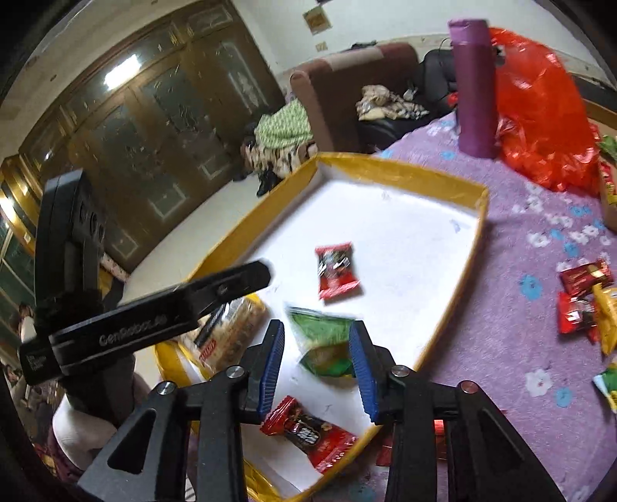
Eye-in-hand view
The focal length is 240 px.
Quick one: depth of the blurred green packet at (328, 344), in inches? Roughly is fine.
6 inches.

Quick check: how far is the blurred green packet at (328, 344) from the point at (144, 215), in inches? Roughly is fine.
121 inches.

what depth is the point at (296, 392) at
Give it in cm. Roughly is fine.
17 centimeters.

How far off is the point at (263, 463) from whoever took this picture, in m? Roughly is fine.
0.13 meters.

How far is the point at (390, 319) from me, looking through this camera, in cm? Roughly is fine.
18 centimeters.

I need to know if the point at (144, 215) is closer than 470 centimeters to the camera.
Yep.

